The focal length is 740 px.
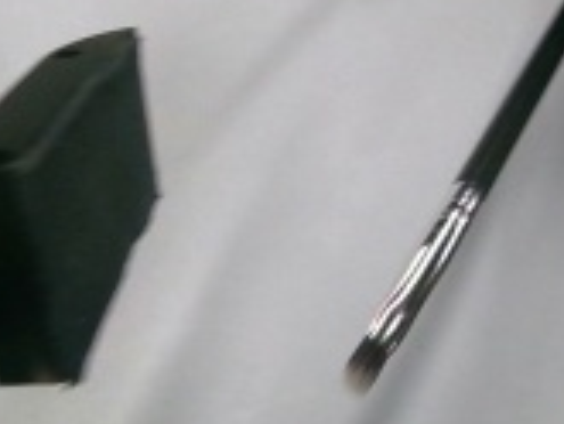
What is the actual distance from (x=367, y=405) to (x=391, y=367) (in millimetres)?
12

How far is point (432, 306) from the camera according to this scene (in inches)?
7.91

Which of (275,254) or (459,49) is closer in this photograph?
(275,254)

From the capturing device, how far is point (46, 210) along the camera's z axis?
0.082 m

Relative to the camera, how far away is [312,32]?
0.218 m

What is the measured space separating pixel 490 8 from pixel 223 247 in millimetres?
122

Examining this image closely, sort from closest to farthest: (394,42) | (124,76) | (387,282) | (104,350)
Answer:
1. (124,76)
2. (104,350)
3. (387,282)
4. (394,42)

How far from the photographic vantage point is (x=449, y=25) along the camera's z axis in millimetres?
232

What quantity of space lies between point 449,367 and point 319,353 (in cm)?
3.6

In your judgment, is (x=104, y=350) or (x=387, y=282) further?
(x=387, y=282)

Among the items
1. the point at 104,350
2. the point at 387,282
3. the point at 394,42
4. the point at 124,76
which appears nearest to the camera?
the point at 124,76

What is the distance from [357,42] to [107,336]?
11.0 centimetres

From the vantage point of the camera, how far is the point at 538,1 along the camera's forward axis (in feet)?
0.801

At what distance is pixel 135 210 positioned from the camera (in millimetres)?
107

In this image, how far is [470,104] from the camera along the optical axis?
0.224m

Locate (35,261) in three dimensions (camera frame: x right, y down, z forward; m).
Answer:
(-0.026, 0.005, 0.081)

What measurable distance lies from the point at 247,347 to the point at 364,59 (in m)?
0.092

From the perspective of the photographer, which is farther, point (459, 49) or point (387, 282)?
point (459, 49)

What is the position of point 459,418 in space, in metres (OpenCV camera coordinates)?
(0.046, 0.053, 0.193)

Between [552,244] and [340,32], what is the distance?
90mm

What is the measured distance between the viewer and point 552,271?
213mm

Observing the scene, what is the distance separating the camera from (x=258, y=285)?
0.630 ft

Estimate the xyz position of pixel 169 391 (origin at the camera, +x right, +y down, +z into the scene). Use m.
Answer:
(-0.026, 0.042, 0.180)
